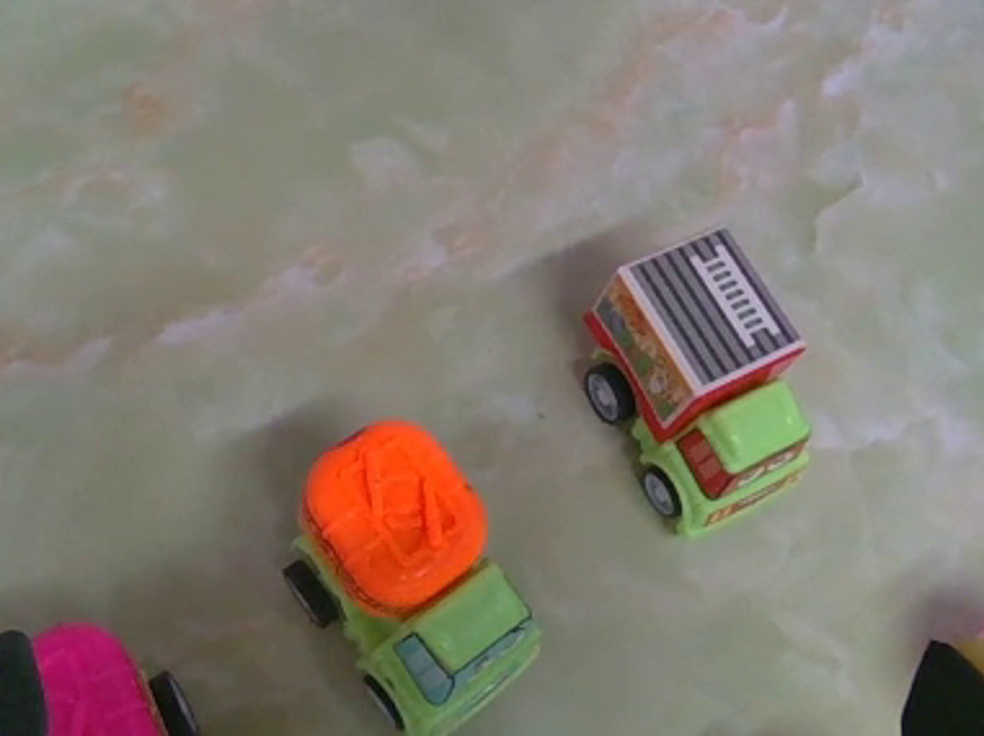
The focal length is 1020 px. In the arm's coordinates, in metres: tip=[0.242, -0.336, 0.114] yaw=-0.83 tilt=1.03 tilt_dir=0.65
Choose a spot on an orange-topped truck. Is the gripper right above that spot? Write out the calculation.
Orange-topped truck: at (396, 566)
Going straight down, the gripper lands at: (398, 733)
Gap right in the image: about -0.003 m
Gap up in the image: about 0.022 m
Image right, in the arm's axes = (cos(yaw), sin(yaw)) = (cos(-0.83), sin(-0.83)) = (0.675, -0.738)
Image up, in the arm's axes = (-sin(yaw), cos(yaw)) = (0.738, 0.675)
Move = gap right * image right + gap up * image up = -0.003 * (0.675, -0.738) + 0.022 * (0.738, 0.675) = (0.014, 0.017) m
New position = tip + move = (0.242, -0.336) + (0.014, 0.017) = (0.256, -0.319) m
Distance to move = sqrt(0.014^2 + 0.017^2) = 0.022 m
Lined up (within 0.02 m)? 0.022 >= 0.02, so no
